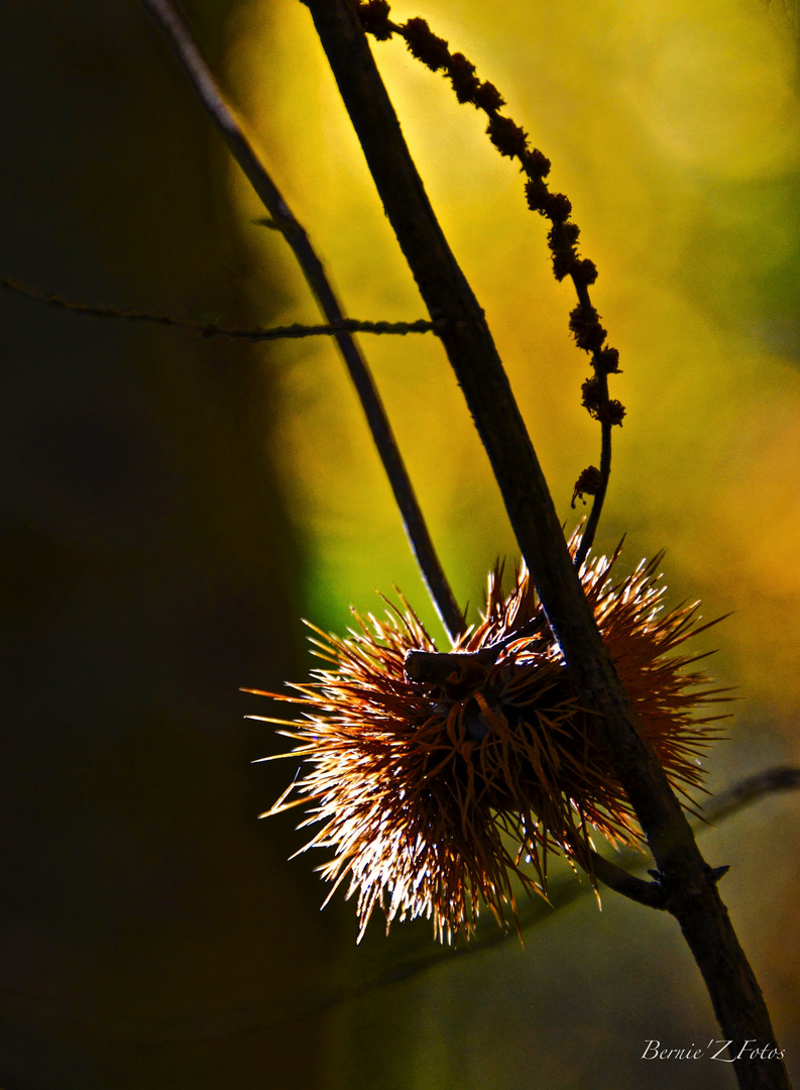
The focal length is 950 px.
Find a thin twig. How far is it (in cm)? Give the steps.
Location: (550, 209)
Opposite edges: (383, 0), (593, 541)
Size in pixels = sqrt((593 - 383)**2 + (541 - 0)**2) = 580 px
Actual size ~ 7.6 cm
Depth = focal length * actual size / size in pixels = 950 * 7.6 / 580 = 12.4 cm
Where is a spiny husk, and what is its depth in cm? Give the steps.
Location: (486, 749)
Opposite edges: (307, 847), (699, 628)
Size in pixels = sqrt((699 - 307)**2 + (847 - 628)**2) = 449 px
Actual size ~ 6.9 cm
Depth = focal length * actual size / size in pixels = 950 * 6.9 / 449 = 14.6 cm
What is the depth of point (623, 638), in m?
0.147
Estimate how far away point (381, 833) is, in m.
0.143
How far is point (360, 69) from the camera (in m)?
0.119
